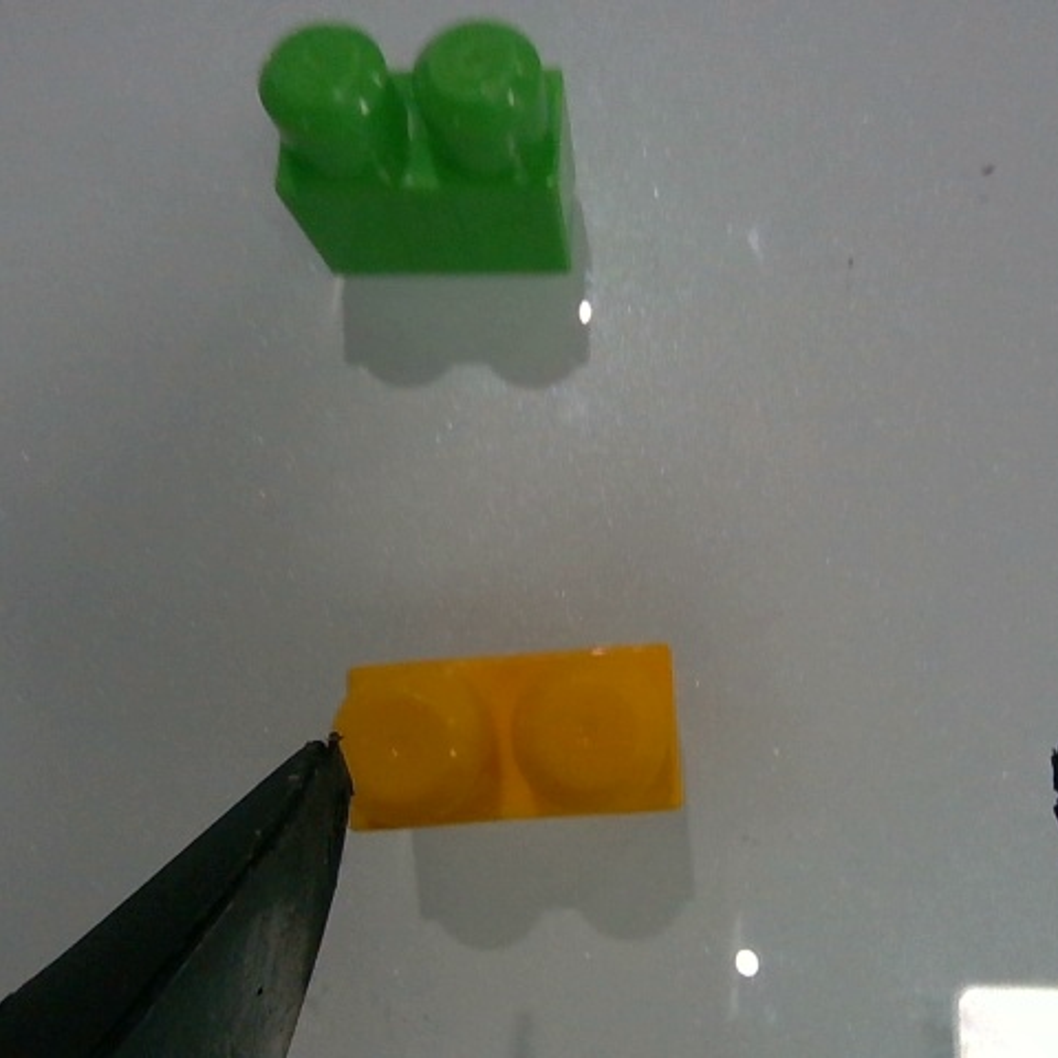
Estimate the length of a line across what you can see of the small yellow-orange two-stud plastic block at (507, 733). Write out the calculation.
Actual span ≈ 2.9 cm
Edge pixels: (502, 657), (513, 819)
Span in pixels = √((513 − 502)² + (819 − 657)²) = 162 px
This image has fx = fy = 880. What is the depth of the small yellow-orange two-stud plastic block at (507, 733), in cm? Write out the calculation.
Depth = focal length × actual span ÷ span in pixels = 880 × 2.9 ÷ 162 = 15.8 cm
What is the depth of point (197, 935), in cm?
7.4
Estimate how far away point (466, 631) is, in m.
0.22
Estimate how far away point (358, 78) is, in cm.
18.3
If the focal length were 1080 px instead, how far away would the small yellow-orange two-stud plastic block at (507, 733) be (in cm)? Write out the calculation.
Depth = focal length × actual span ÷ span in pixels = 1080 × 2.9 ÷ 162 = 19.3 cm
